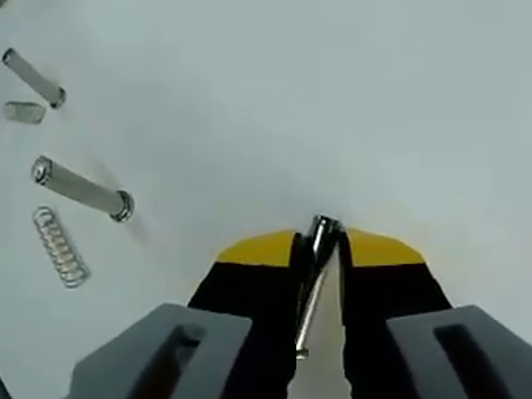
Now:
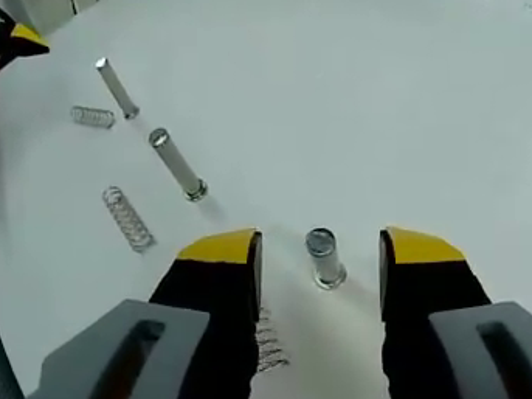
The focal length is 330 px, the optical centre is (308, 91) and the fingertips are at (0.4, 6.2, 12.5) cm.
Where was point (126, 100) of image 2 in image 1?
[48, 87]
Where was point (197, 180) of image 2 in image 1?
[120, 197]
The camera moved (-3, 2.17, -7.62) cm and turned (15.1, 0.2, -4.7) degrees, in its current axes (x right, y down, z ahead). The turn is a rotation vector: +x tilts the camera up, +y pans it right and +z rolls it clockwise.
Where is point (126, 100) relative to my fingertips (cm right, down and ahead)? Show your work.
In image 1: (48, 87)
Lens distortion: too large to triangulate
Estimated depth: about 25.1 cm
Right of the camera: about -15.5 cm
Down from the camera: about 0.7 cm
From the fingertips = (right, down, depth) - fingertips = (-15.5, 0.7, 25.1) - (0.4, 6.2, 12.5) = (-15.9, -5.5, 12.6) cm
Would closing now pinch that exact spot? no
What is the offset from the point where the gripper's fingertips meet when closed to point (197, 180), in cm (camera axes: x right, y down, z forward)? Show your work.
In image 1: (120, 197)
Lens distortion: too large to triangulate
Estimated depth: about 19.4 cm
Right of the camera: about -6.9 cm
Down from the camera: about 5.6 cm
From the fingertips = (right, down, depth) - fingertips = (-6.9, 5.6, 19.4) - (0.4, 6.2, 12.5) = (-7.3, -0.6, 6.9) cm
Would closing now pinch that exact spot? no
